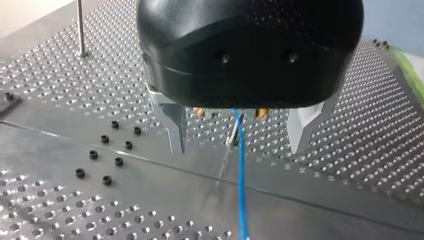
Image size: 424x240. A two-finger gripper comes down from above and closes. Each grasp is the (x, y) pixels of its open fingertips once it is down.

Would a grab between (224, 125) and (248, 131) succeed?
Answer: Yes

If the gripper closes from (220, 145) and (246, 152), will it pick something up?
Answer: No

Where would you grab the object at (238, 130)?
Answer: [[225, 124], [247, 128]]

